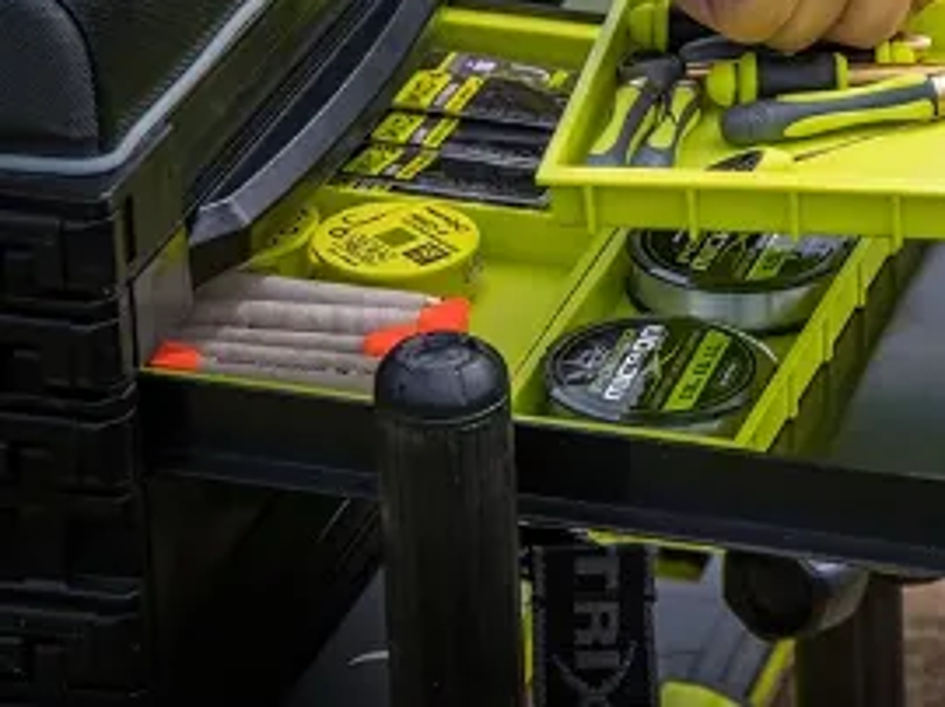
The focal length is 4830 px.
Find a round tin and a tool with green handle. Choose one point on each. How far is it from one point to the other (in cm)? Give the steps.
Round tin: pixel (733, 278), depth ≈ 186.7 cm
Tool with green handle: pixel (848, 110), depth ≈ 182.4 cm
Difference across the image ≈ 7.9 cm
Depth difference = 186.7 - 182.4 = 4.3 cm
Distance = √(difference across the image² + depth difference²) = √(7.9² + 4.3²) = 9.0 cm
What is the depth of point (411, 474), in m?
1.670
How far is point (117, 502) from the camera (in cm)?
174.4
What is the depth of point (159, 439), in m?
1.753
